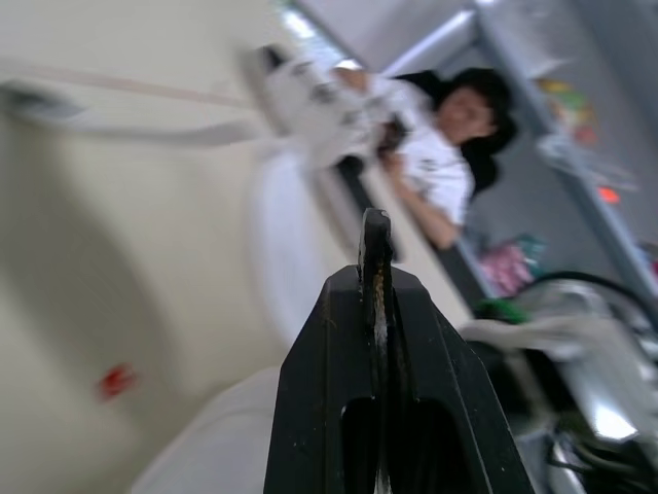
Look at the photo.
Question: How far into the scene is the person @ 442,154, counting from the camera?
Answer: 49.3 in.

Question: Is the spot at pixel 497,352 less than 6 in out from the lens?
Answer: No.

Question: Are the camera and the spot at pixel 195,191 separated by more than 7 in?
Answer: Yes.

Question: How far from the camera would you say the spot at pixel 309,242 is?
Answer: 12.5 in.

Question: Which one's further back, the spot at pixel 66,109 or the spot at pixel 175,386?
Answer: The spot at pixel 66,109.

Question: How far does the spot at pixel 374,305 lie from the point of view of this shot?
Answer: 2.9 in.

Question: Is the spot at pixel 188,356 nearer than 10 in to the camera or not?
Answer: Yes.

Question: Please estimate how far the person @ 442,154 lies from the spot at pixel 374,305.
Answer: 49.7 in.

